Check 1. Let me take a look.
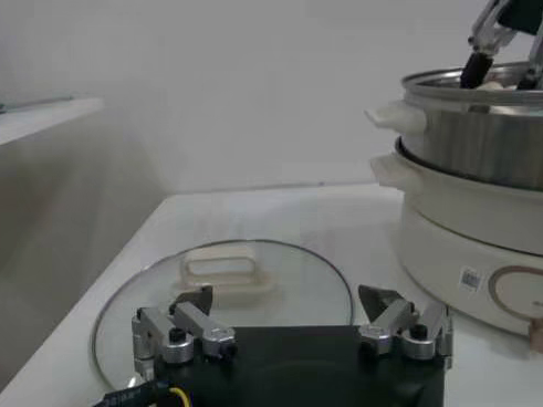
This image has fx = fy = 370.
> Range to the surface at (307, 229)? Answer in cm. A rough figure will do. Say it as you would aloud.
fifty-seven centimetres
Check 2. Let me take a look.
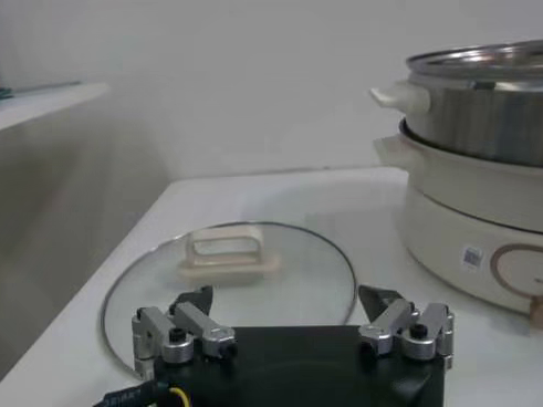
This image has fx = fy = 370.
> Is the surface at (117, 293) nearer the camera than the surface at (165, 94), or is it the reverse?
the surface at (117, 293)
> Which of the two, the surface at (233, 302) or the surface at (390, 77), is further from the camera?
the surface at (390, 77)
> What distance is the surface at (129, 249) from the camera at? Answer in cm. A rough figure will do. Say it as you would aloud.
fifty centimetres
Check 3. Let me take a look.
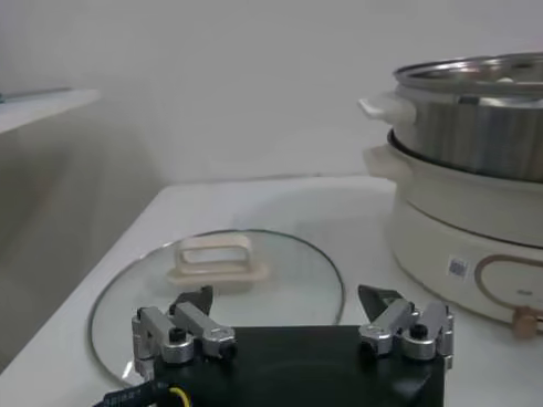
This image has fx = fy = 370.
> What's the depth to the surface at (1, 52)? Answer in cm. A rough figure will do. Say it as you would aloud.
sixty-seven centimetres
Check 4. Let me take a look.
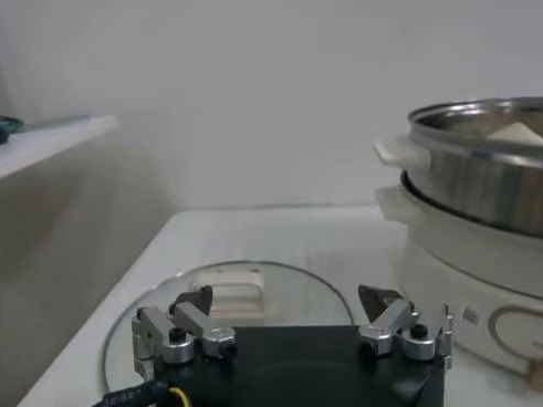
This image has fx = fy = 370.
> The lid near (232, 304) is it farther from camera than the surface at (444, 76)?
no
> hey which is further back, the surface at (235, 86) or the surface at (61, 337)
the surface at (61, 337)
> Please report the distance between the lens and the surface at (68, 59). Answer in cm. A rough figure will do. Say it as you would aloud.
sixty-eight centimetres
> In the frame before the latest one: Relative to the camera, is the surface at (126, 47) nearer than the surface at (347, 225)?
no
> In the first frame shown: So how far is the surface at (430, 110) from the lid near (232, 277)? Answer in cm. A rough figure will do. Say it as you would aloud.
twenty-five centimetres
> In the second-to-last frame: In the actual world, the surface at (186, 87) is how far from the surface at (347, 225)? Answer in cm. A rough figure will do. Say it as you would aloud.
forty centimetres
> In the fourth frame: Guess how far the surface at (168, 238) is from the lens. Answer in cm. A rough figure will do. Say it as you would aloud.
sixty-five centimetres
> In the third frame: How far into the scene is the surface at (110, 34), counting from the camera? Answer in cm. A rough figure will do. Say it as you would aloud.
sixty-six centimetres
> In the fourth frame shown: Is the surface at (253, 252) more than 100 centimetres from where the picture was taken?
no
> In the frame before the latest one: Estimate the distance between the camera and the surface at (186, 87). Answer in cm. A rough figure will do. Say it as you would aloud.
sixty-nine centimetres
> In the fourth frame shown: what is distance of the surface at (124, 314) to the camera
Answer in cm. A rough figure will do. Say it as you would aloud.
forty-four centimetres
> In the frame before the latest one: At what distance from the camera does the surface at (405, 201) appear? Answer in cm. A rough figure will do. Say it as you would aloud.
thirty-nine centimetres
